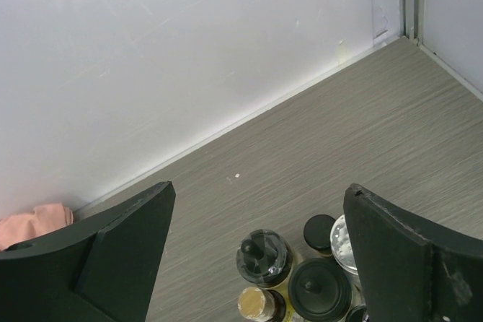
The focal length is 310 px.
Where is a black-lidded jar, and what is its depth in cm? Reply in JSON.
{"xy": [318, 226], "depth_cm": 34.9}
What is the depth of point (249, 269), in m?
0.35
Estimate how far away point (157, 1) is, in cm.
43.4
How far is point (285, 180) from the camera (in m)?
0.52
